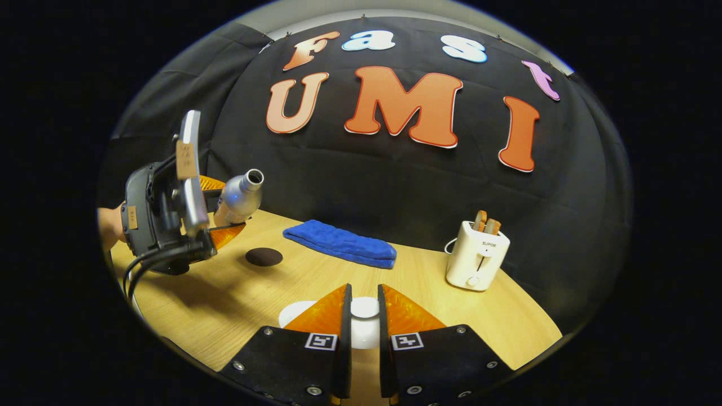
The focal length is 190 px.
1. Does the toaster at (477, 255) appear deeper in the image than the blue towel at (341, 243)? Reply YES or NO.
NO
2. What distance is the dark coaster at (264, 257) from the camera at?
Roughly 383 mm from the viewpoint.
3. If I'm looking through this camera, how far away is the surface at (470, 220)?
Around 517 mm.
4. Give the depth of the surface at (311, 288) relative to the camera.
Looks like 314 mm.
